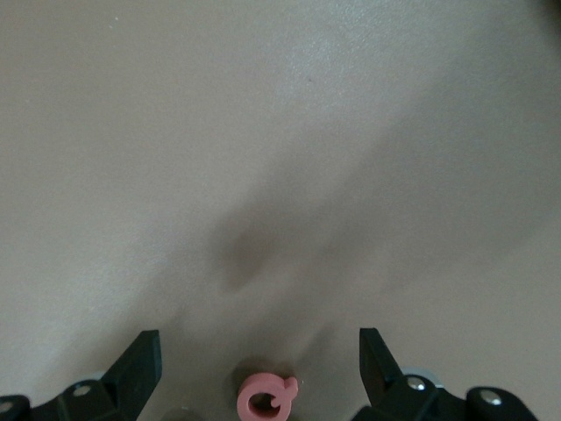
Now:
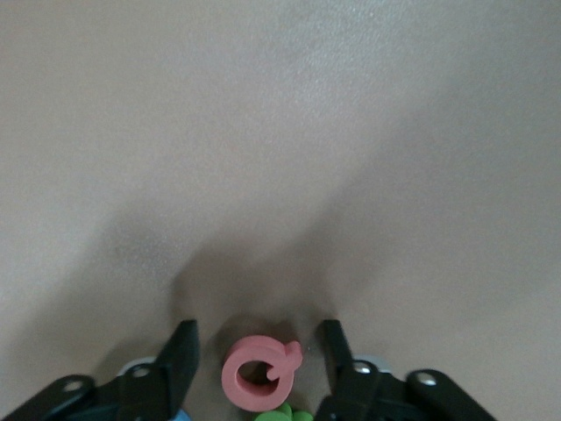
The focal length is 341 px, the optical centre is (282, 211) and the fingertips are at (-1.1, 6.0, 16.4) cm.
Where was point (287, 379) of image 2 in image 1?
[287, 406]
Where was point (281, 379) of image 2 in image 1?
[282, 406]
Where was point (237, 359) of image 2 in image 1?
[248, 391]
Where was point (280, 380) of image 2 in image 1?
[281, 407]
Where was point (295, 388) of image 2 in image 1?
[294, 412]
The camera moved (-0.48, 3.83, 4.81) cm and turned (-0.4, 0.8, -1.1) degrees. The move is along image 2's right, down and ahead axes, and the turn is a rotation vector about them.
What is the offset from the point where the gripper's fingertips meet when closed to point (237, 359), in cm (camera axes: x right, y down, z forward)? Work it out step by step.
Match in image 1: (248, 391)
Lens distortion: small
With the camera's turn undone = (248, 391) rotated by (0.4, -0.8, 1.1) degrees = (240, 388)
Disparity in y = 388 − 359 = 29 px
Pixels from centre = 388 − 211 = 177 px
Depth = (focal length × move down − pixels from centre × move ahead) / disparity = (341 × 3.83 − 177 × 4.81) / 29 = (1306.03 − 851.37) / 29 = 454.66 / 29 = 15.7 cm
Right of the camera = (x − centre x) × depth / focal length = (237 − 282) × 15.7 / 341 = -2.1 cm
Down from the camera = (y − centre y) × depth / focal length = (359 − 211) × 15.7 / 341 = 6.8 cm
Offset = (right, down, depth) − fingertips = (-2.1, 6.8, 15.7) − (-1.1, 6.0, 16.4) = (-1.0, 0.8, -0.7) cm
Would closing now pinch that exact spot? yes
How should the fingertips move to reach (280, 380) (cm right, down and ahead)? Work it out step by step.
Match in image 1: (281, 407)
Lens distortion: small
With the camera's turn undone = (281, 407) rotated by (0.4, -0.8, 1.1) degrees = (273, 404)
Disparity in y = 404 − 380 = 24 px
Pixels from centre = 404 − 211 = 193 px
Depth = (focal length × move down − pixels from centre × move ahead) / disparity = (341 × 3.83 − 193 × 4.81) / 24 = (1306.03 − 928.33) / 24 = 377.7 / 24 = 15.7 cm
Right of the camera = (x − centre x) × depth / focal length = (280 − 282) × 15.7 / 341 = -0.1 cm
Down from the camera = (y − centre y) × depth / focal length = (380 − 211) × 15.7 / 341 = 7.8 cm
Offset = (right, down, depth) − fingertips = (-0.1, 7.8, 15.7) − (-1.1, 6.0, 16.4) = (1.0, 1.8, -0.7) cm
Would closing now pinch that exact spot? no
